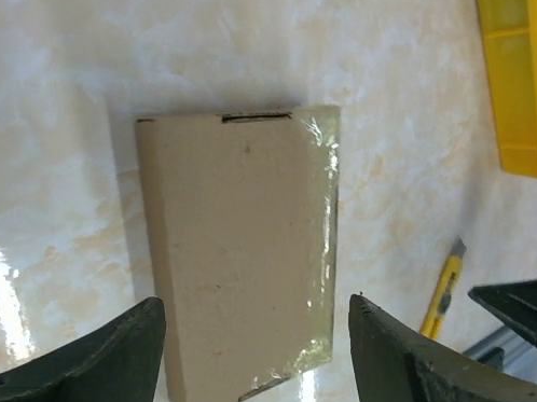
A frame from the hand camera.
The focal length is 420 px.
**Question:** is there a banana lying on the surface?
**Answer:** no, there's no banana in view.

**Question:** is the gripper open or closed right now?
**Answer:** it's open

**Question:** Quick one: depth of the box at 243,251? Use centimeters. Round it.
**Answer:** around 27 cm

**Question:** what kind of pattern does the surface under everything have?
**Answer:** a cream and tan marbled look

